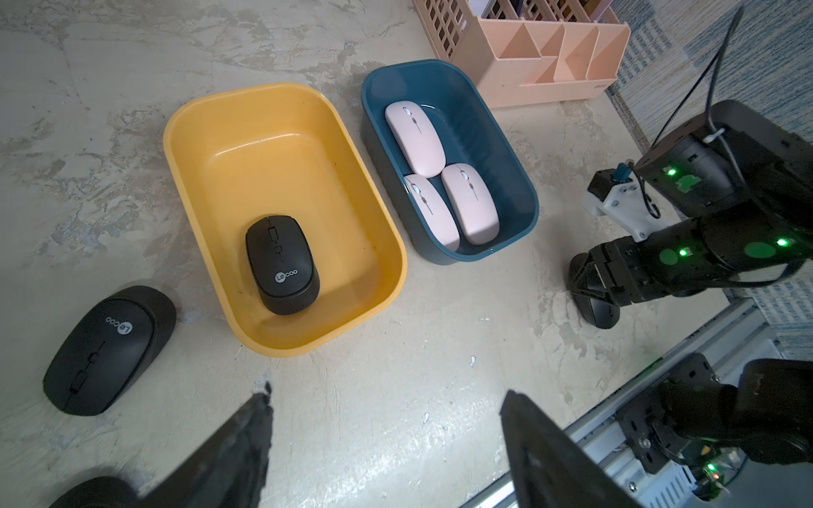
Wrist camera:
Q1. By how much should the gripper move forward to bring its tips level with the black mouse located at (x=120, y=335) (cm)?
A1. The remaining forward travel before the fingers are even with the black mouse located at (x=120, y=335) is 11 cm.

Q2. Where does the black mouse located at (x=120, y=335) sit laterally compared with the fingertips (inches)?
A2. The sideways correction needed to align the end effector with the black mouse located at (x=120, y=335) is 9 in to the left.

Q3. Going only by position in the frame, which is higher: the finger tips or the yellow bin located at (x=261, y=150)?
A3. The yellow bin located at (x=261, y=150) is higher in the frame.

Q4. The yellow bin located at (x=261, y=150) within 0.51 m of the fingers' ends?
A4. Yes.

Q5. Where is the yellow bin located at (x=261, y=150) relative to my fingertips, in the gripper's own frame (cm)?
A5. The hand-frame displacement from the fingertips to the yellow bin located at (x=261, y=150) is 16 cm to the left, 3 cm up and 28 cm forward.

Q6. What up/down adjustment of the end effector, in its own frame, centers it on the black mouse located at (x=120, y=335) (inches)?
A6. The up/down offset of the black mouse located at (x=120, y=335) from the tool axis, in the tool frame, is 3 in down.

